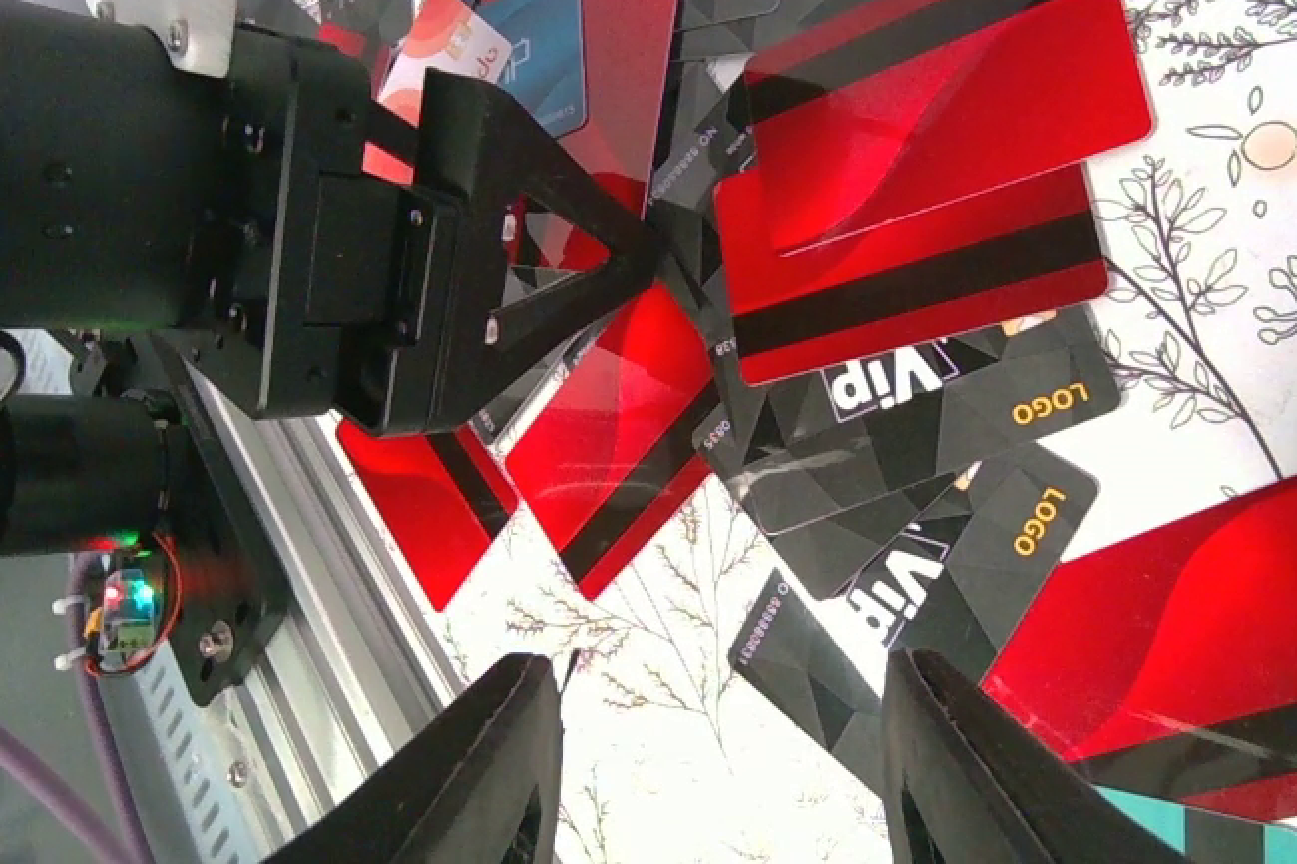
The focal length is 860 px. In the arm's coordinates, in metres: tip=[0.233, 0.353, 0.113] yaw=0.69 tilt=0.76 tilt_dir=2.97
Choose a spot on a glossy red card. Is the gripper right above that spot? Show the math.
Glossy red card: pixel (1218, 669)
Going straight down, the gripper lands at: (993, 596)
Offset right in the picture ≈ 0.041 m
Offset up in the picture ≈ -0.010 m
Picture right, in the arm's axes = (cos(yaw), sin(yaw)) = (cos(0.69), sin(0.69)) = (0.771, 0.637)
Picture up, in the arm's axes = (-sin(yaw), cos(yaw)) = (-0.637, 0.771)
Move = offset right · picture right + offset up · picture up = 0.041 · (0.771, 0.637) + (-0.010) · (-0.637, 0.771) = (0.038, 0.018) m
New position = tip + move = (0.233, 0.353) + (0.038, 0.018) = (0.271, 0.371) m
Distance to move = √(0.038² + 0.018²) = 0.042 m
Lined up (within 0.02 m)? 0.042 ≥ 0.02, so no
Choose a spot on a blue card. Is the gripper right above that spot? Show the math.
Blue card: pixel (531, 14)
Going straight down, the gripper lands at: (993, 596)
Offset right in the picture ≈ -0.131 m
Offset up in the picture ≈ 0.169 m
Picture right, in the arm's axes = (cos(yaw), sin(yaw)) = (cos(0.69), sin(0.69)) = (0.771, 0.637)
Picture up, in the arm's axes = (-sin(yaw), cos(yaw)) = (-0.637, 0.771)
Move = offset right · picture right + offset up · picture up = -0.131 · (0.771, 0.637) + 0.169 · (-0.637, 0.771) = (-0.209, 0.047) m
New position = tip + move = (0.233, 0.353) + (-0.209, 0.047) = (0.024, 0.400) m
Distance to move = √((-0.209)² + 0.047²) = 0.214 m
Lined up (within 0.02 m)? 0.214 ≥ 0.02, so no
